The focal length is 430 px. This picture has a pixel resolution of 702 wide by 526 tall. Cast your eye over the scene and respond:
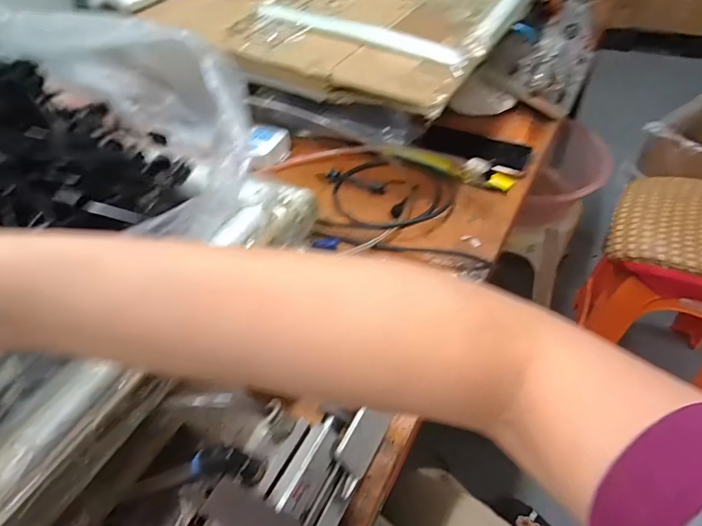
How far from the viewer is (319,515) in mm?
261

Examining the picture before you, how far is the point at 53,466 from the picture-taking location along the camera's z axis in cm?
22.8

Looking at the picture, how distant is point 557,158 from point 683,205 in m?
0.463

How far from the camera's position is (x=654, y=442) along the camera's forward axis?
125 millimetres

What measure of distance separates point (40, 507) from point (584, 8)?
0.993 m

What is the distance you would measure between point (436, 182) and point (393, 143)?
3.58 inches

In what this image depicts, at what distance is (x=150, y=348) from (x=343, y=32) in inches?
22.13

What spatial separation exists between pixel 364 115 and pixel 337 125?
0.045m

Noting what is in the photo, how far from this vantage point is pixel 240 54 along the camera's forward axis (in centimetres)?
58.1

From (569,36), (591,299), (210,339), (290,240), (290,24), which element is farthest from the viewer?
(591,299)

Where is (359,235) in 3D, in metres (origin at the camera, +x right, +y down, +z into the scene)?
(0.012, -0.033, 0.515)

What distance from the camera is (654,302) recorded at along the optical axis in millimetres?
841

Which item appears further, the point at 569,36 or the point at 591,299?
the point at 591,299

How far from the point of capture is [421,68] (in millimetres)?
545

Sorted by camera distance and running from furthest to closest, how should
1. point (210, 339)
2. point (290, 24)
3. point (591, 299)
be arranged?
point (591, 299), point (290, 24), point (210, 339)

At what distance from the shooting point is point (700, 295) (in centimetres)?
73.3

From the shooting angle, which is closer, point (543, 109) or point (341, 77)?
point (341, 77)

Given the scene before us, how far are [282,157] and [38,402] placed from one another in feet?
1.531

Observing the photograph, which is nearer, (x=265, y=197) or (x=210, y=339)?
(x=210, y=339)

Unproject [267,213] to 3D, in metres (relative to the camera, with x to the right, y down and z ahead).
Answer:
(-0.063, -0.038, 0.337)

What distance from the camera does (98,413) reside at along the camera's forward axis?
0.243m

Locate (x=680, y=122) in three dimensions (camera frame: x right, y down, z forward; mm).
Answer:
(1091, -466, 1306)

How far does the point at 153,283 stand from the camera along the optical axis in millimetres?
175
